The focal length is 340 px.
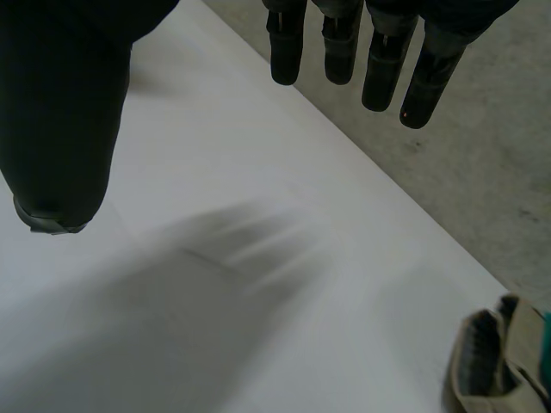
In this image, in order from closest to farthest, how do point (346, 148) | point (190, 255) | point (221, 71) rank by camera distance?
point (190, 255) → point (221, 71) → point (346, 148)

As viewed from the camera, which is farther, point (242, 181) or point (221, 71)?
point (221, 71)

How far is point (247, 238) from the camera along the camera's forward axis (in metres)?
0.256

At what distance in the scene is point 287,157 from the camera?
1.346 feet

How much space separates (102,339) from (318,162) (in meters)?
0.363

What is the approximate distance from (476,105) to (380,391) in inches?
20.03

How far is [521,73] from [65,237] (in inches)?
24.85

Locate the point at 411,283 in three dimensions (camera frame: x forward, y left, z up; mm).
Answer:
(361, -149, -85)

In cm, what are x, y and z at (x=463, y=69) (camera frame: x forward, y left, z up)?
(55.1, -31.3, 22.1)

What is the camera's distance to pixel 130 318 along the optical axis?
0.161 meters

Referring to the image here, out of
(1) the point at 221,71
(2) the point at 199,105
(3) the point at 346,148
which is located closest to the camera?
(2) the point at 199,105

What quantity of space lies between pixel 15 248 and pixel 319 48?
65.5cm

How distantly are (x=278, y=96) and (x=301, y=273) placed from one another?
15.61 inches

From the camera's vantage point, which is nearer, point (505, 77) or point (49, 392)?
point (49, 392)

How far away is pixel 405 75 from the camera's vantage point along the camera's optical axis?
1.968 feet

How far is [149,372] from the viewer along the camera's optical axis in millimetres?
149

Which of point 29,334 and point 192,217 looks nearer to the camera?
point 29,334

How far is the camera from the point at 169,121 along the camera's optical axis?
0.308 metres

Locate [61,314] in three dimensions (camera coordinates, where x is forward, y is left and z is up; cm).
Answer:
(14.5, 9.1, -4.8)

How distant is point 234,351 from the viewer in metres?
0.181

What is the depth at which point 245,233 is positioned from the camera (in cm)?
25.9

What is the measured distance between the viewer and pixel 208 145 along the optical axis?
31.9 cm

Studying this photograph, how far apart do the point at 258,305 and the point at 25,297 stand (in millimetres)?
123
